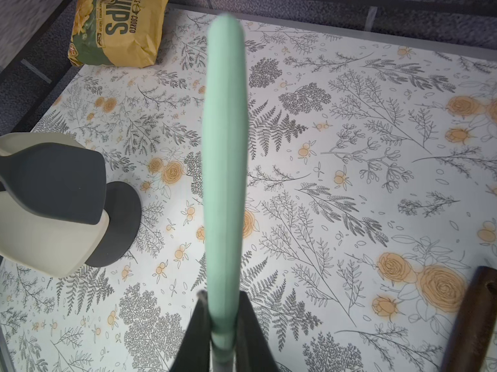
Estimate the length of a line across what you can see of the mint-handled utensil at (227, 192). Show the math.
Actual size ≈ 1.1 cm
Edge pixels: (203, 192), (245, 192)
Size in pixels = 245 − 203 = 42 px
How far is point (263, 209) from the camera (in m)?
0.297
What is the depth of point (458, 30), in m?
0.300
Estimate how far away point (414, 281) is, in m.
0.221
